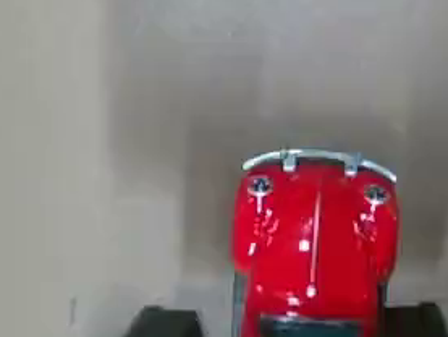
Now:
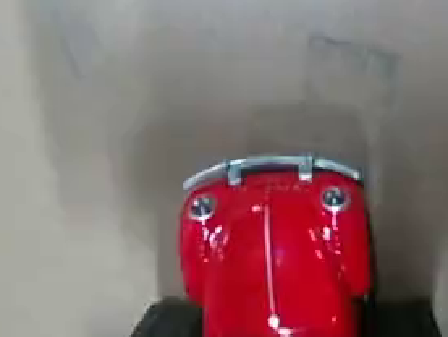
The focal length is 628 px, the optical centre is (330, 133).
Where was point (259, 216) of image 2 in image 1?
moved
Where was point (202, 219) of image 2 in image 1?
moved
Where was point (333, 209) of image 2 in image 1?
moved
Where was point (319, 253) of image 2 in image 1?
moved
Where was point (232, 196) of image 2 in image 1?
moved
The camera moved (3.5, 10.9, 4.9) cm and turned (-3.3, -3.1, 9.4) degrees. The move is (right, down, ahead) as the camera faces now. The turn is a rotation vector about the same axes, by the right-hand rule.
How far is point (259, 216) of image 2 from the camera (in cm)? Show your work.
Match in image 1: it moved, so can't triangulate
Estimated depth ≈ 13.5 cm
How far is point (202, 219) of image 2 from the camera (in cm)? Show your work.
Match in image 1: it moved, so can't triangulate
Estimated depth ≈ 14.0 cm
